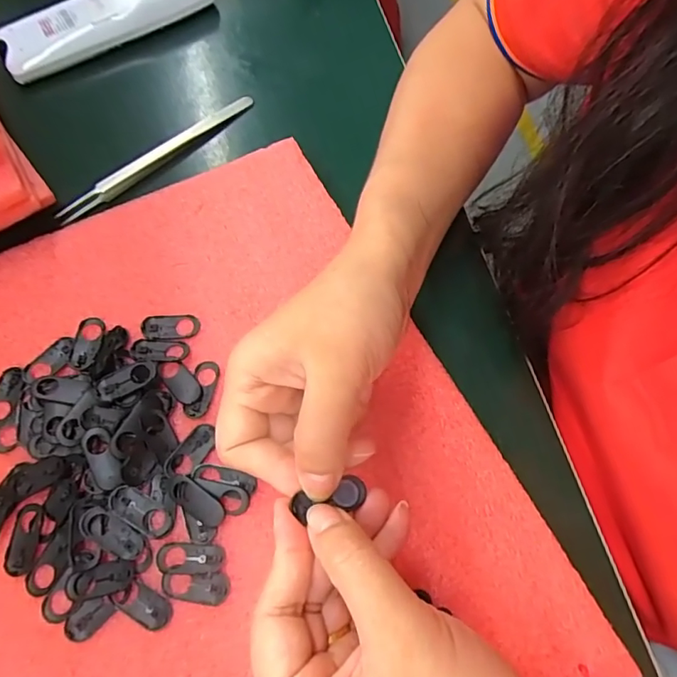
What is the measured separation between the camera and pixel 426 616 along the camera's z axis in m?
0.16

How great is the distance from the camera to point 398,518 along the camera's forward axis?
20.8cm

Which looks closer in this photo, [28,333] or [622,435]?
[622,435]

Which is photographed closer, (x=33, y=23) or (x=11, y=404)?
(x=11, y=404)

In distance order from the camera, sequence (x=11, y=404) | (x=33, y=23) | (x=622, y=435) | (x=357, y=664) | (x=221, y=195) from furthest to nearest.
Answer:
1. (x=33, y=23)
2. (x=221, y=195)
3. (x=11, y=404)
4. (x=622, y=435)
5. (x=357, y=664)

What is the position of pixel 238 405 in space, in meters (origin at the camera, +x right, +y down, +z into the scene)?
(-0.042, 0.028, 0.213)

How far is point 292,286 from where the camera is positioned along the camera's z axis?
0.984 ft

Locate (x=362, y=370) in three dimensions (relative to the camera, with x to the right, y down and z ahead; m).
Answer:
(0.009, 0.012, 0.197)

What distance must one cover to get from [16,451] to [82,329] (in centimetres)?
7.0

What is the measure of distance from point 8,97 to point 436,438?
0.39 meters

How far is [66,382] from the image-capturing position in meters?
0.27

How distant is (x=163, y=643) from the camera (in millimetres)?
229

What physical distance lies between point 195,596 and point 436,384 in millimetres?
156

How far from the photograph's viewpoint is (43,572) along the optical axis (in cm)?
23.9

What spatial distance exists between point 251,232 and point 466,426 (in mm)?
170

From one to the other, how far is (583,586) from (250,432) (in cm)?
17.1

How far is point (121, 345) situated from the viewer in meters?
0.28

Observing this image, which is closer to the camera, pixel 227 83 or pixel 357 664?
pixel 357 664

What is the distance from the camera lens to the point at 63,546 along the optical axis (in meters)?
0.24

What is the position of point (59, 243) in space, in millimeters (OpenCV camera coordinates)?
(-170, -58, 311)

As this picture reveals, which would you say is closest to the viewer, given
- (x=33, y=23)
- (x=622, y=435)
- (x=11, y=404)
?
(x=622, y=435)

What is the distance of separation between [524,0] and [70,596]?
37.0 cm

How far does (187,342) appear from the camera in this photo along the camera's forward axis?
28.4 centimetres
